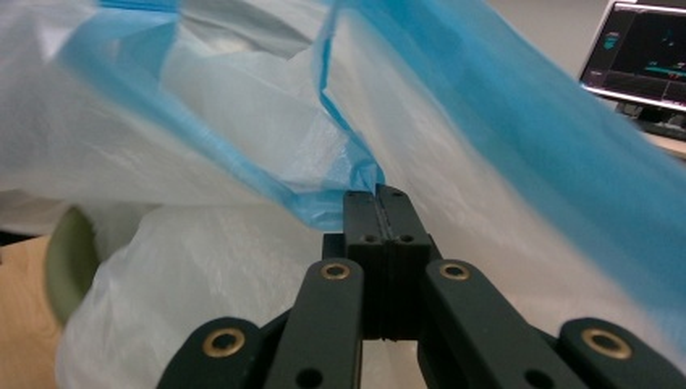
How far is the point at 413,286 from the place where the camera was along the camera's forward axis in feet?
0.25

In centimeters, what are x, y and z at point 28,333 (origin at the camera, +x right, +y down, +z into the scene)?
(-30.2, 13.4, 33.7)

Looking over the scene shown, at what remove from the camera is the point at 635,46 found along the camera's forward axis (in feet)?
4.47

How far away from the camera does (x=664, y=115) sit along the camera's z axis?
1.42 meters

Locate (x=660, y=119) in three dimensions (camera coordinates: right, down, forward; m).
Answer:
(1.307, -0.306, 1.433)

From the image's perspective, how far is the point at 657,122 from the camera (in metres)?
1.44

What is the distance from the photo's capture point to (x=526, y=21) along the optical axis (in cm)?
148.8

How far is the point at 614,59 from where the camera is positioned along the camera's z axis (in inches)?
55.23

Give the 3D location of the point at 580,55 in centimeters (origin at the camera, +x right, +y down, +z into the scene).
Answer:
(96.4, -55.9, 141.5)

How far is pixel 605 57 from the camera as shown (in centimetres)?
141.5

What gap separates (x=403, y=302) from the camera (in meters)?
0.08

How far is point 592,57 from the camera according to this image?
1433 millimetres

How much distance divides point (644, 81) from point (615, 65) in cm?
12.1
